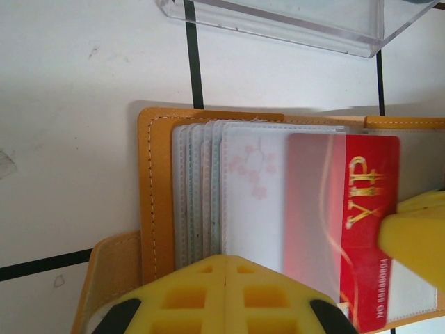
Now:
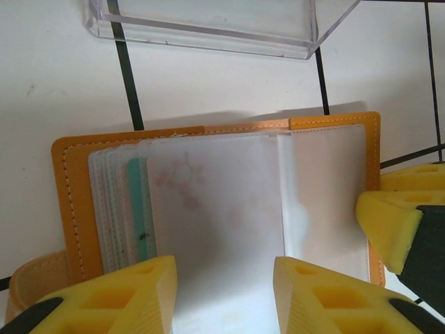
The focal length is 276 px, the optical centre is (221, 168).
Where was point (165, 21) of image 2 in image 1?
[237, 2]
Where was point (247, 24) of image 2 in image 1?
[316, 15]
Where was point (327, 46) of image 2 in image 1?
[388, 49]
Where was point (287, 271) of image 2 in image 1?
on the gripper
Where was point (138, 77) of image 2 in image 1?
[205, 58]
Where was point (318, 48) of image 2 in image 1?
[380, 50]
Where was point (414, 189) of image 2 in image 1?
out of view
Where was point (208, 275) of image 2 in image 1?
hidden
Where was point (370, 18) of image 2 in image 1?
[434, 22]
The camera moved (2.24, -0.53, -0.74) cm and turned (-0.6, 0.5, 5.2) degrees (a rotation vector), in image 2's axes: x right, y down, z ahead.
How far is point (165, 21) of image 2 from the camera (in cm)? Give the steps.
Same point in image 1: (237, 2)
Lens distortion: small
Without the rotation = (237, 2) rotated by (0.6, -0.5, -5.2) degrees = (219, -3)
Disparity in x = 219 - 165 = 54 px
Pixels from centre = 219 - 221 = -2 px
Depth = (focal length * move right - pixels from centre * move ahead) / disparity = (276 * 2.24 - (-2) * (-0.74)) / 54 = (618.24 - 1.48) / 54 = 616.76 / 54 = 11.4 cm
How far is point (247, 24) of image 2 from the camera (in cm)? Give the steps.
Same point in image 1: (316, 15)
Lens distortion: small
Without the rotation = (316, 15) rotated by (0.6, -0.5, -5.2) degrees = (299, 4)
Disparity in x = 299 - 247 = 52 px
Pixels from centre = 299 - 221 = 78 px
Depth = (focal length * move right - pixels from centre * move ahead) / disparity = (276 * 2.24 - 78 * (-0.74)) / 52 = (618.24 - (-57.72)) / 52 = 675.96 / 52 = 13.0 cm
